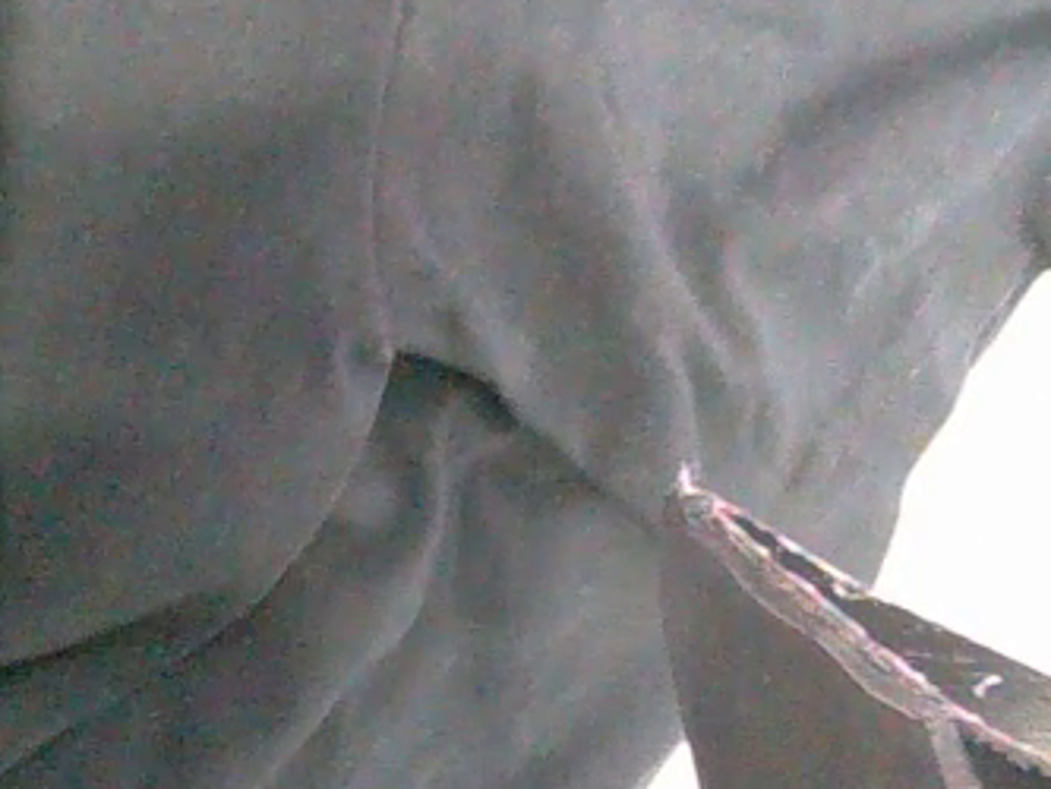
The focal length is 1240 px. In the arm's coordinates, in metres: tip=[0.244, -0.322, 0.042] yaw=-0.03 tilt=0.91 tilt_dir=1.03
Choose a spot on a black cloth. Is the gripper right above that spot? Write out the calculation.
Black cloth: pixel (332, 89)
Spot straight below the gripper: (235, 475)
Error right in the image ~ 0.013 m
Error up in the image ~ 0.052 m
Image right, in the arm's axes = (cos(yaw), sin(yaw)) = (cos(-0.03), sin(-0.03)) = (1.000, -0.030)
Image up, in the arm's axes = (-sin(yaw), cos(yaw)) = (0.030, 1.000)
Move = error right * image right + error up * image up = 0.013 * (1.000, -0.030) + 0.052 * (0.030, 1.000) = (0.015, 0.052) m
Target = tip + move = (0.244, -0.322) + (0.015, 0.052) = (0.259, -0.270) m
Distance to move = sqrt(0.015**2 + 0.052**2) = 0.054 m
Lined up (within 0.02 m)? 0.054 >= 0.02, so no
